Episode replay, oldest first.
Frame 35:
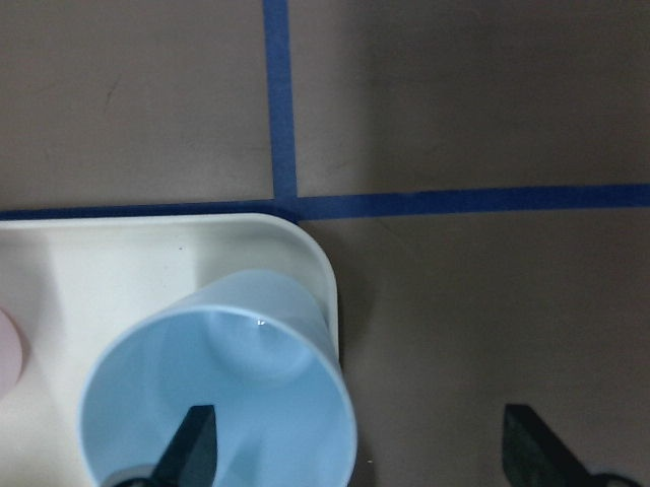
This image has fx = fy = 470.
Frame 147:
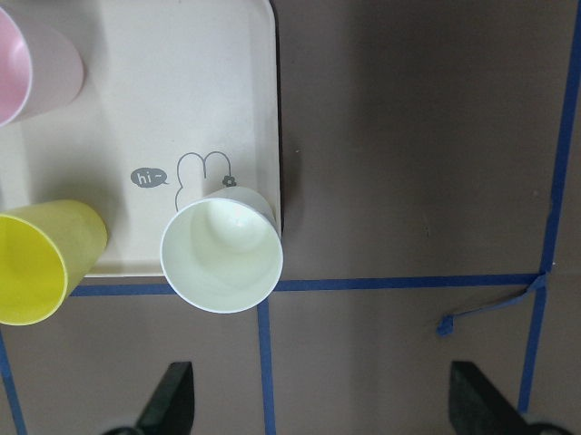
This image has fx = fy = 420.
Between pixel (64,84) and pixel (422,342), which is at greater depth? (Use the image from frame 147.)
Pixel (422,342).
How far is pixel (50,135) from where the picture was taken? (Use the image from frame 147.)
32.1 centimeters.
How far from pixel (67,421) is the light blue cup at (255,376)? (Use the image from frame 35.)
9.2 centimeters.
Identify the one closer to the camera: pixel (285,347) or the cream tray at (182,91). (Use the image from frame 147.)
The cream tray at (182,91).
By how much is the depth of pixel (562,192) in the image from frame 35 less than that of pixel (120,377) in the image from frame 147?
18.6 centimeters.
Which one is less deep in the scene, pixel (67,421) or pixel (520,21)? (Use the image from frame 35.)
Pixel (520,21).
